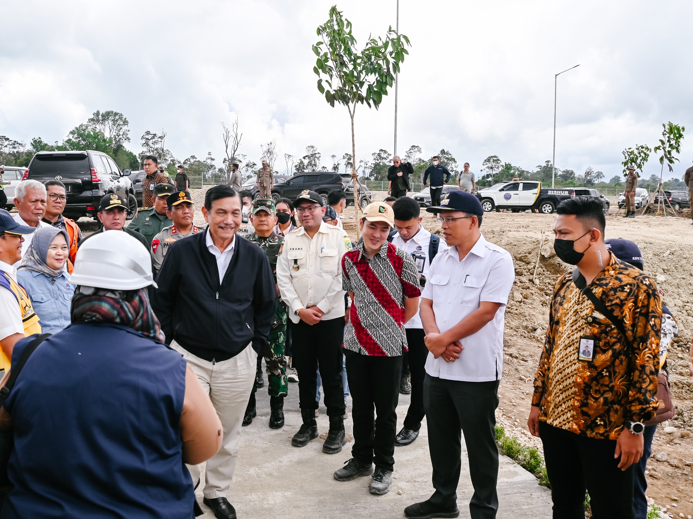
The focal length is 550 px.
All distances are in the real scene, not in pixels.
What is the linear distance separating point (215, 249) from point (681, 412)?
6186 millimetres

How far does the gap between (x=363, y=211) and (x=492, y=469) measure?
7.50ft

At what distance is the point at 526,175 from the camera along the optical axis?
61374 millimetres

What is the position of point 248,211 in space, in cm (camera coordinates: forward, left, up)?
(1179, 214, 104)

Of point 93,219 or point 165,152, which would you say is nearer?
point 93,219

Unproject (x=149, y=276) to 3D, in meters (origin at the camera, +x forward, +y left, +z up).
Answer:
(1.74, 0.64, -0.06)

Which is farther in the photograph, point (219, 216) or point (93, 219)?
point (93, 219)

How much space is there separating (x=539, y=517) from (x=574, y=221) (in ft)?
6.38

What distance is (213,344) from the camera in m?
3.29

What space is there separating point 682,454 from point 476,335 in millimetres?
3598

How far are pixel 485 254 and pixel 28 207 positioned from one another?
3564 millimetres

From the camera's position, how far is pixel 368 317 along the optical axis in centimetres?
379

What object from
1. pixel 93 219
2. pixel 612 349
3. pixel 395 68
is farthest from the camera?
pixel 93 219

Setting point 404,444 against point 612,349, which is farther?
point 404,444

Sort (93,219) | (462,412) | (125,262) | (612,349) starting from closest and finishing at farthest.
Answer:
(125,262), (612,349), (462,412), (93,219)

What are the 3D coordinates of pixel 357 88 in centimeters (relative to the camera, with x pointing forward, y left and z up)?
(774, -15, 243)

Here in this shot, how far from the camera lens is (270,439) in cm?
461

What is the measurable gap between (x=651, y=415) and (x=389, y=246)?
195 centimetres

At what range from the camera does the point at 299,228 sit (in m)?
4.70

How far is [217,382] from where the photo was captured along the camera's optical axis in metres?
3.37

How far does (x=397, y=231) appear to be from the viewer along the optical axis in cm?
551

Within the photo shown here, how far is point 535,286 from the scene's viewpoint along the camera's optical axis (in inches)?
449

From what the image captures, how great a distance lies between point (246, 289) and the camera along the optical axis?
3.44 meters
